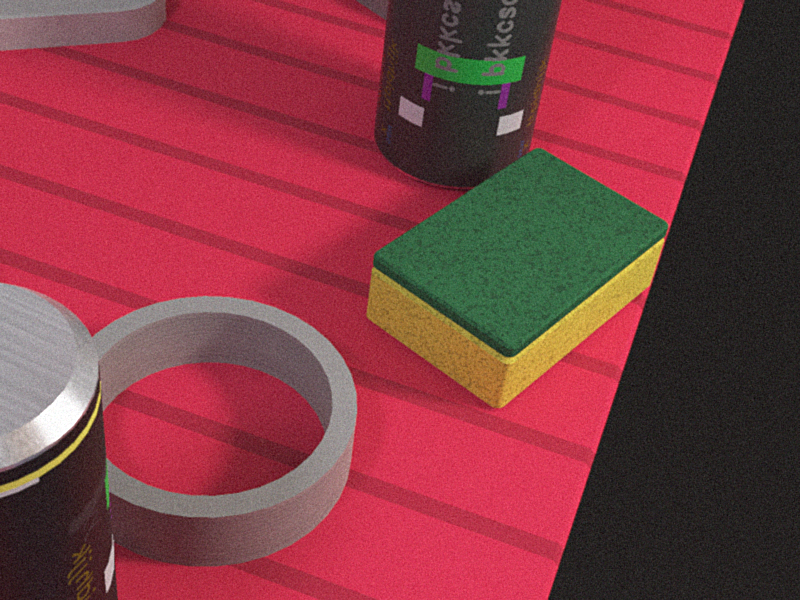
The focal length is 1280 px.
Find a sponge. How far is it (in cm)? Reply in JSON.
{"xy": [514, 274], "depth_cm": 44.1}
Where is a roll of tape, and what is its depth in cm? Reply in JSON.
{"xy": [250, 346], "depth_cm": 43.3}
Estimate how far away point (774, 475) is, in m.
1.59
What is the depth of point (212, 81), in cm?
56.1
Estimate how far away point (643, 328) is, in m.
1.76
